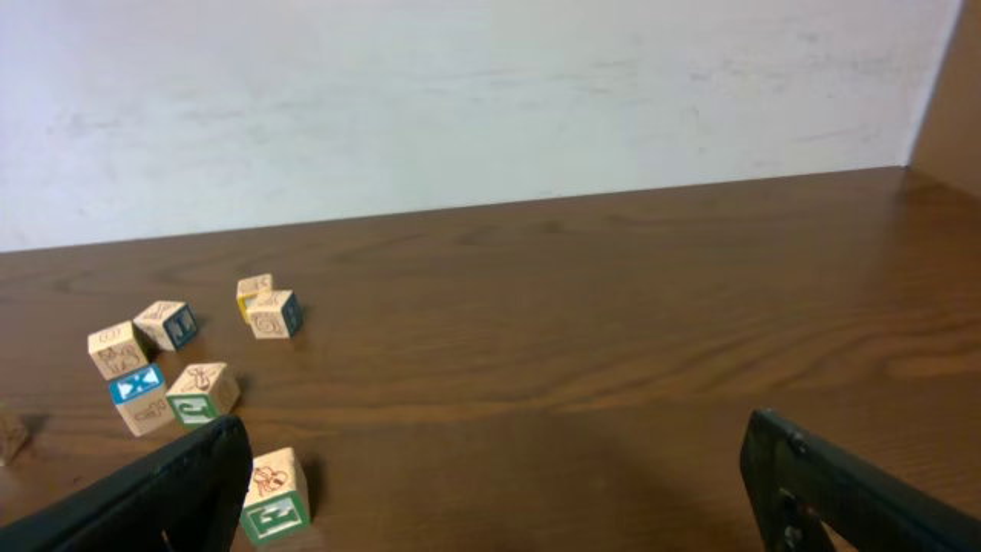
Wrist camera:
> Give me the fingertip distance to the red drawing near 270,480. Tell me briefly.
Looks like 8.2 inches.
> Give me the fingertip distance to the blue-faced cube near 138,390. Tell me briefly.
Looks like 12.9 inches.
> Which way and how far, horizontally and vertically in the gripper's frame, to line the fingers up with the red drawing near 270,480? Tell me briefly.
You'd move 4.4 inches left and 5.2 inches down.
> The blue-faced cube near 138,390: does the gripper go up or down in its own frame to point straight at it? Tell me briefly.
Move down.
